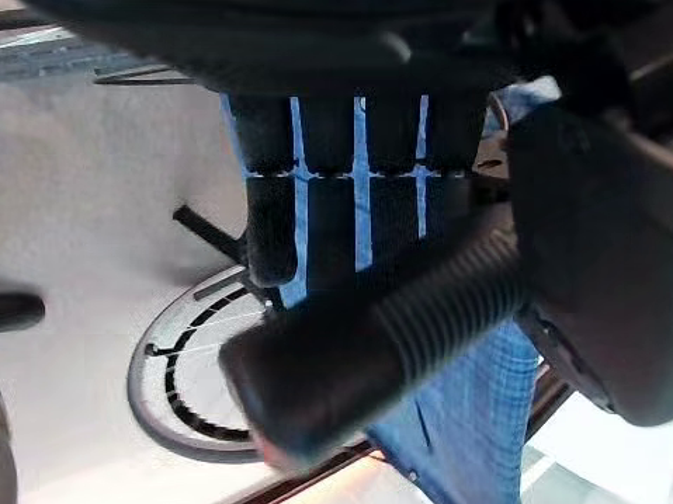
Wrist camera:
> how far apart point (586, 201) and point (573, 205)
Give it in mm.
3
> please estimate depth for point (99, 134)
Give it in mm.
716
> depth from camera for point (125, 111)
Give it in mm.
727
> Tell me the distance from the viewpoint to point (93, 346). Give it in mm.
832
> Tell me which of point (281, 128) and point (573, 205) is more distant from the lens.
point (281, 128)
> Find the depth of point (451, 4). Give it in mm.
55
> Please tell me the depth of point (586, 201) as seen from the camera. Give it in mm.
66
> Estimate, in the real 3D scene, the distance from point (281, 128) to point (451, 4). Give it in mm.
63
